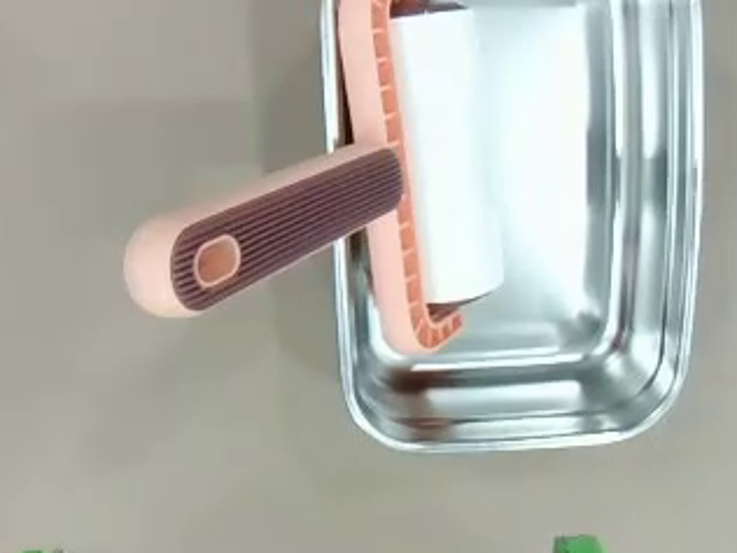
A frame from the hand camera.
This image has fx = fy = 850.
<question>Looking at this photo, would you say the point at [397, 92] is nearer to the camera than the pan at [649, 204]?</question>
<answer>yes</answer>
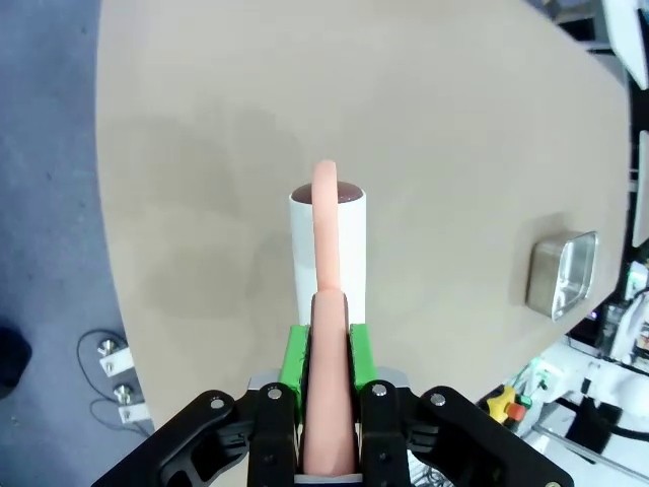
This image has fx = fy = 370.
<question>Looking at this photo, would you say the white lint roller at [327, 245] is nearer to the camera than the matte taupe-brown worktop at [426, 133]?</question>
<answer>yes</answer>
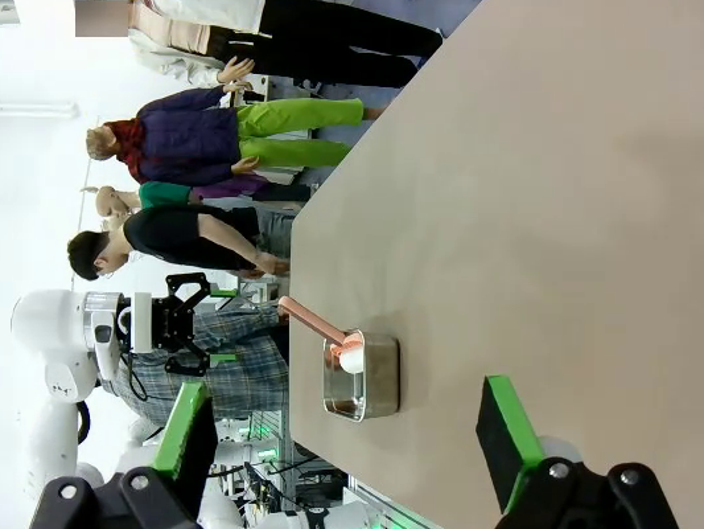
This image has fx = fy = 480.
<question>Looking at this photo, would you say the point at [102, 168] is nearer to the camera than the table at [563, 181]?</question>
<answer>no</answer>
